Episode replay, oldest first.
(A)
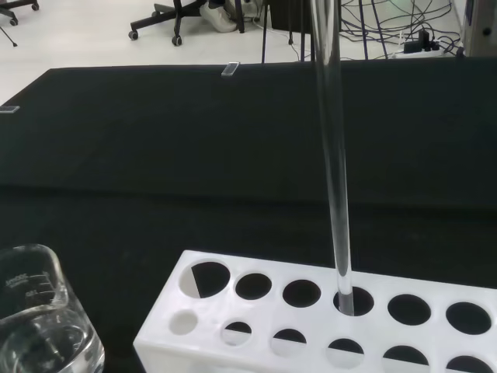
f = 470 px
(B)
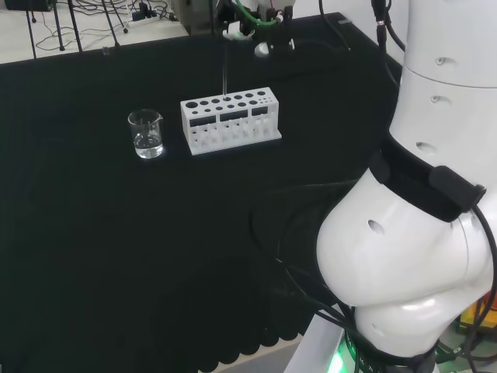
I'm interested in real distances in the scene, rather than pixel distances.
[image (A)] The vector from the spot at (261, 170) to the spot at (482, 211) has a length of 217 millimetres.
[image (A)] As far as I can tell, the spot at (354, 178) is 484 millimetres from the camera.
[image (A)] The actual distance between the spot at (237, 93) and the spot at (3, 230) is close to 347 millimetres.
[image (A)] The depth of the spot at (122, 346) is 360 millimetres.
